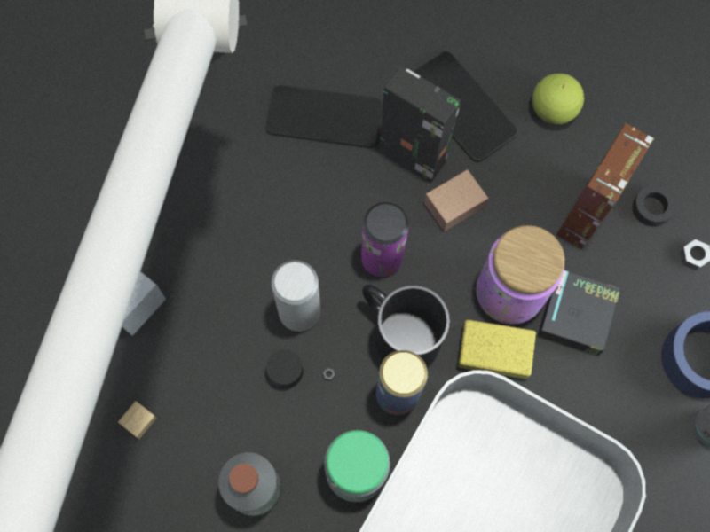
How far into the scene is the point at (95,69), counting from the camera in cm? Tell me briefly.
Looks like 130.5 centimeters.
how far away is the can at (296,295) from the box at (605,185)
Give it in cm. Tell me briefly.
Best guess: 37.4 centimeters.
How far is the point at (95,69) away from the point at (379,319) in cm? Tell me briefly.
Estimated: 55.3 centimeters.
What is the distance between the point at (492,325) and the mug at (409,321), measured point to point in cm? Tell me briefly.
Approximately 10.4 centimeters.
